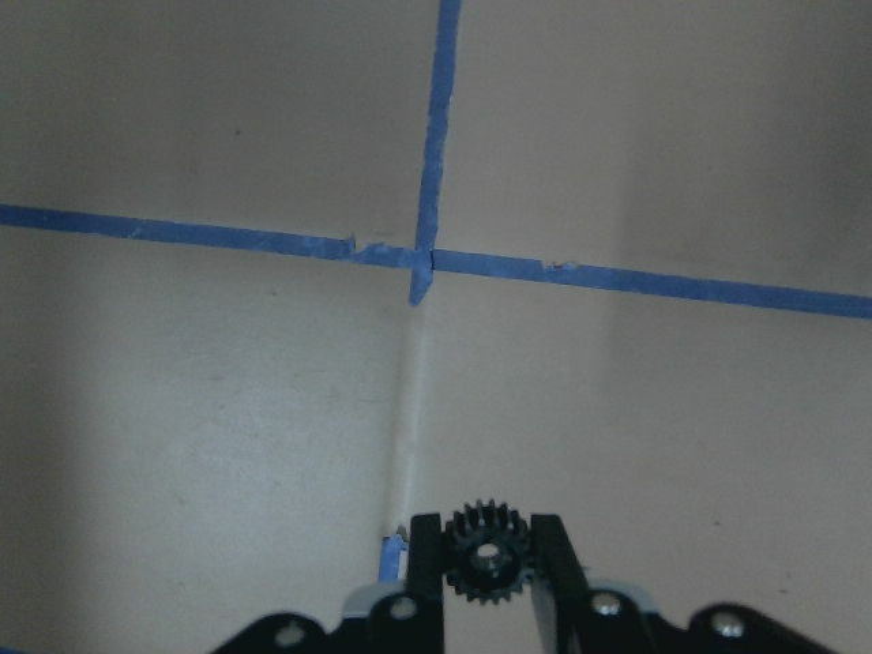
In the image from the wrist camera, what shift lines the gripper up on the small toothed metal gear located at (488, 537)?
Right by 0.1cm; up by 0.5cm.
